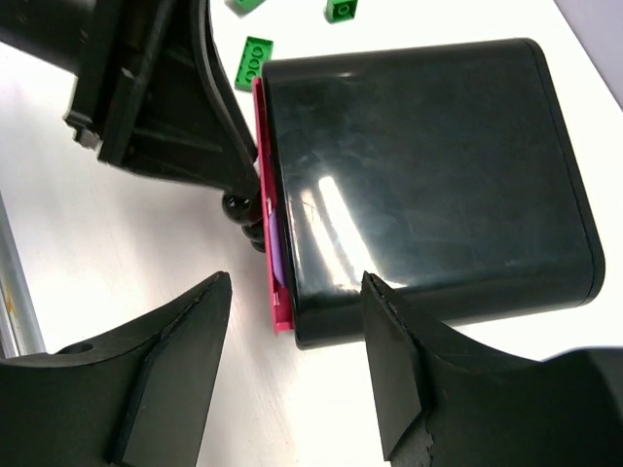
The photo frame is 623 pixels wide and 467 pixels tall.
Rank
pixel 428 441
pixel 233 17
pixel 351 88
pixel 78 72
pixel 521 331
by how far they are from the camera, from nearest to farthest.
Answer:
pixel 428 441 → pixel 78 72 → pixel 351 88 → pixel 521 331 → pixel 233 17

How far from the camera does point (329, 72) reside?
9.50 inches

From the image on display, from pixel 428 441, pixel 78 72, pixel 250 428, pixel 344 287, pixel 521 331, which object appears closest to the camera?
pixel 428 441

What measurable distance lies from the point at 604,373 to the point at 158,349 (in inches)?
2.97

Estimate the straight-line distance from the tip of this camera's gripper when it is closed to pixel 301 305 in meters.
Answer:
0.065

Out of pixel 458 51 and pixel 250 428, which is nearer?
pixel 458 51

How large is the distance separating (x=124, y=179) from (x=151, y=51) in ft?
0.939

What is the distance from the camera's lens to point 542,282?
0.224m

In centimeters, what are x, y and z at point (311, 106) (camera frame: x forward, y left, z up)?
(23.5, 0.0, 8.2)

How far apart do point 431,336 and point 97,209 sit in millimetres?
410

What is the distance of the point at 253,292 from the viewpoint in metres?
0.393

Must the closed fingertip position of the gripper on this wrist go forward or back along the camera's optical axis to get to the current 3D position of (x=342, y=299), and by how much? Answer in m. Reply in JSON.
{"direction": "forward", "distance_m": 0.063}

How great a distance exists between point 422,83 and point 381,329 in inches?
7.42

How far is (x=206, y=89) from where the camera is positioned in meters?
0.181

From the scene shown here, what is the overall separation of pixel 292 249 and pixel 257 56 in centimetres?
31.5

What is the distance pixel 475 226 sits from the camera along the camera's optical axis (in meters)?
0.223

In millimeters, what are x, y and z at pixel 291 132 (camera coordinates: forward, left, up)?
(231, 12, 65)

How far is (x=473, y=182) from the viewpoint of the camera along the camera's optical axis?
9.00 inches

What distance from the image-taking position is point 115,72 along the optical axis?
0.168m

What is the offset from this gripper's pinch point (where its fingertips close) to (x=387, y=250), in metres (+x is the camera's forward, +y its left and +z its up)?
(0.069, -0.050, 0.010)

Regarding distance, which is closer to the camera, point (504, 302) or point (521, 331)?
point (504, 302)

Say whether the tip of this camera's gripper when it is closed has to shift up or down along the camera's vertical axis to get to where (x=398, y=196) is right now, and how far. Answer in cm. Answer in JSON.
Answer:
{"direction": "up", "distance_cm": 4.2}

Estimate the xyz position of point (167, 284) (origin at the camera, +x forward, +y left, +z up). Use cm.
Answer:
(39.0, 14.8, -4.6)

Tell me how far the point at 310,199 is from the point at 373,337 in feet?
0.375

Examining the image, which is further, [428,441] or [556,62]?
[556,62]

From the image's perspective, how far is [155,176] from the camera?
0.201 m

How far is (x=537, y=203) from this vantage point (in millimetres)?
228
